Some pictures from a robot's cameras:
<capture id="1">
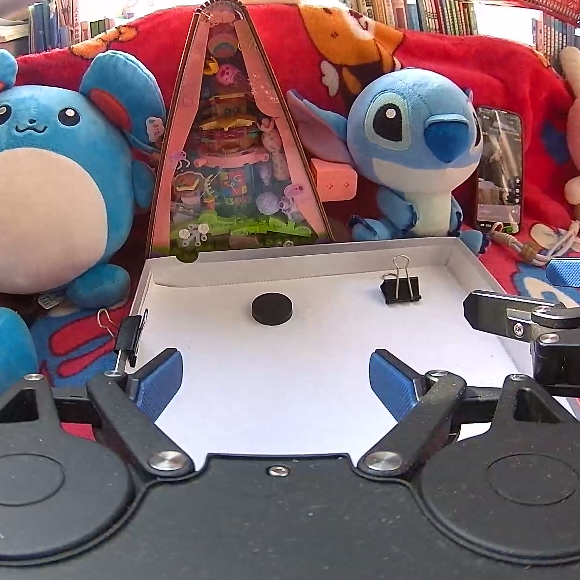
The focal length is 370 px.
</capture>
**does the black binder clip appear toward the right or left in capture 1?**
Right.

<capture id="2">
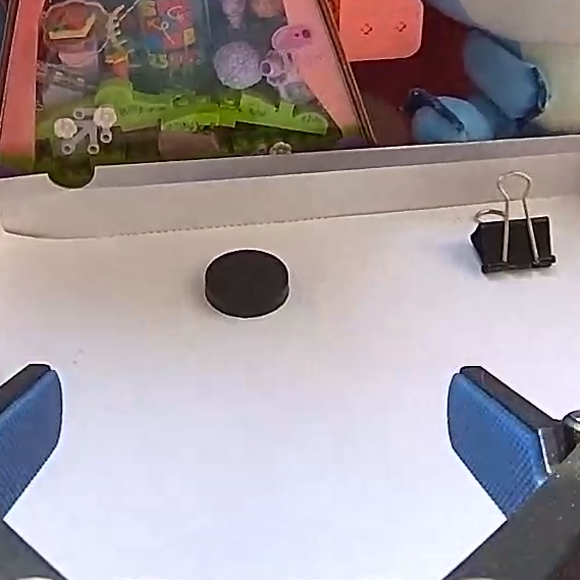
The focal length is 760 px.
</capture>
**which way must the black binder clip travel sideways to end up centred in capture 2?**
Left.

